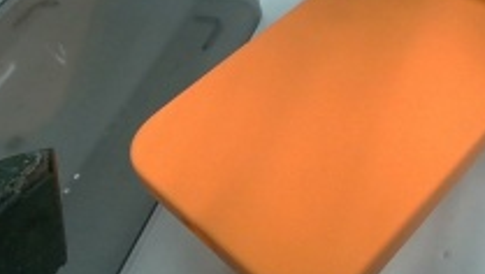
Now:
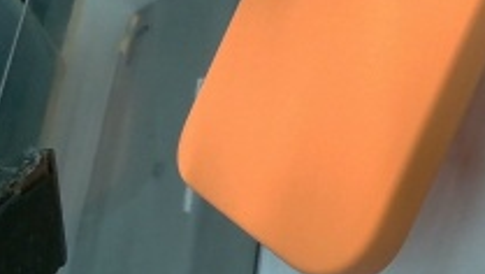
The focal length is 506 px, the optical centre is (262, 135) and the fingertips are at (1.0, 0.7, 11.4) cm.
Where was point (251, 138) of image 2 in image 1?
[238, 156]
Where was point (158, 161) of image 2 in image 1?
[19, 135]
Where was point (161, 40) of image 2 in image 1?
[70, 22]
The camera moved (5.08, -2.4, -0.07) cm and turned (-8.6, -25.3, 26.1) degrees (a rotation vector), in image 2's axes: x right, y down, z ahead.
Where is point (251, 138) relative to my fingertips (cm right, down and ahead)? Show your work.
Match in image 1: (238, 156)
Lens distortion: small
Corrected for the turn = (238, 156) rotated by (8.6, 25.3, -26.1) degrees = (460, 35)
Disparity in x = 460 - 251 = 209 px
Pixels from centre = 460 - 262 = 198 px
Depth = (focal length × move right - pixels from centre × move ahead) / disparity = (506 × 5.08 - 198 × (-0.07)) / 209 = (2570.48 - (-13.86)) / 209 = 2584.34 / 209 = 12.4 cm
Right of the camera = (x - centre x) × depth / focal length = (251 - 262) × 12.4 / 506 = -0.3 cm
Down from the camera = (y - centre y) × depth / focal length = (138 - 135) × 12.4 / 506 = 0.1 cm
Offset = (right, down, depth) - fingertips = (-0.3, 0.1, 12.4) - (1.0, 0.7, 11.4) = (-1.3, -0.6, 1.0) cm
Between the fingers? maybe
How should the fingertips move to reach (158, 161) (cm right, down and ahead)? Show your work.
Match in image 1: (19, 135)
Lens distortion: small
Corrected for the turn = (19, 135) rotated by (8.6, 25.3, -26.1) degrees = (258, 113)
Disparity in x = 258 - 158 = 100 px
Pixels from centre = 258 - 262 = -4 px
Depth = (focal length × move right - pixels from centre × move ahead) / disparity = (506 × 5.08 - (-4) × (-0.07)) / 100 = (2570.48 - 0.28) / 100 = 2570.2 / 100 = 25.7 cm
Right of the camera = (x - centre x) × depth / focal length = (158 - 262) × 25.7 / 506 = -5.3 cm
Down from the camera = (y - centre y) × depth / focal length = (161 - 135) × 25.7 / 506 = 1.3 cm
Offset = (right, down, depth) - fingertips = (-5.3, 1.3, 25.7) - (1.0, 0.7, 11.4) = (-6.3, 0.6, 14.3) cm
Between the fingers? no
